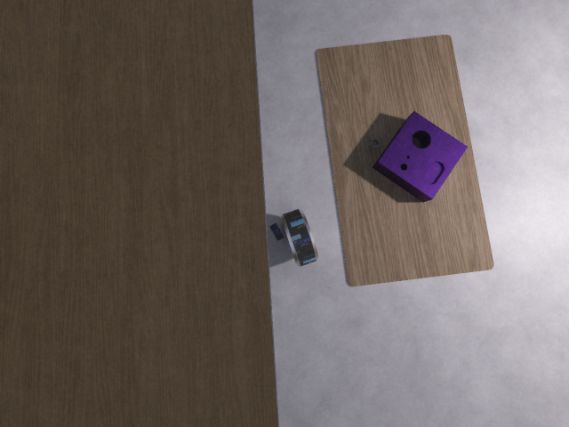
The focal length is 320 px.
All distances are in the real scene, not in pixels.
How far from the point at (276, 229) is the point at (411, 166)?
Roughly 239 millimetres
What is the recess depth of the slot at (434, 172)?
Roughly 3 millimetres
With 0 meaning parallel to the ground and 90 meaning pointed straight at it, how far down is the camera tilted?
Roughly 84 degrees
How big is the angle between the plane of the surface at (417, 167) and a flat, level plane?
Roughly 0 degrees
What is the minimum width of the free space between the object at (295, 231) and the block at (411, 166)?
Roughly 147 millimetres
